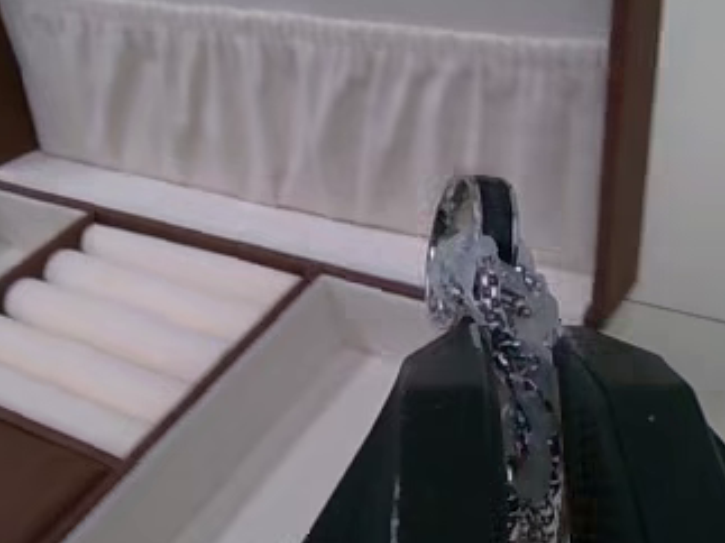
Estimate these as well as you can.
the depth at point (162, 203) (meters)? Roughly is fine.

about 0.28 m

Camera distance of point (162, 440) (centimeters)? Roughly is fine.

about 19 cm

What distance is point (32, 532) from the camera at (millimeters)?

about 178 mm

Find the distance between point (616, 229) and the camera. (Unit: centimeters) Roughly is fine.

about 20 cm

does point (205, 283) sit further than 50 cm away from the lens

no

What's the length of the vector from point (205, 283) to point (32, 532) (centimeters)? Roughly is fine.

about 8 cm

